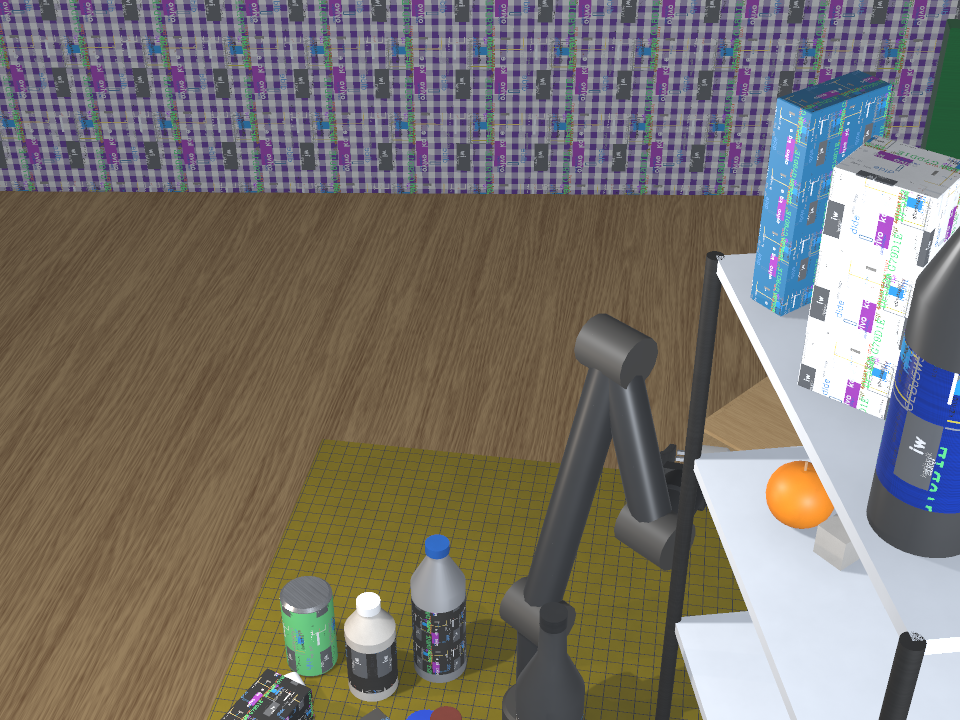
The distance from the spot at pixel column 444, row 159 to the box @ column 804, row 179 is 11.6 ft.
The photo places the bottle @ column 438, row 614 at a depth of 5.5 ft.
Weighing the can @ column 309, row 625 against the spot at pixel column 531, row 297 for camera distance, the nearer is the can @ column 309, row 625.
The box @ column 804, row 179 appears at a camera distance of 3.5 ft.
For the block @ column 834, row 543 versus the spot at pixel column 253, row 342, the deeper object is the spot at pixel column 253, row 342.
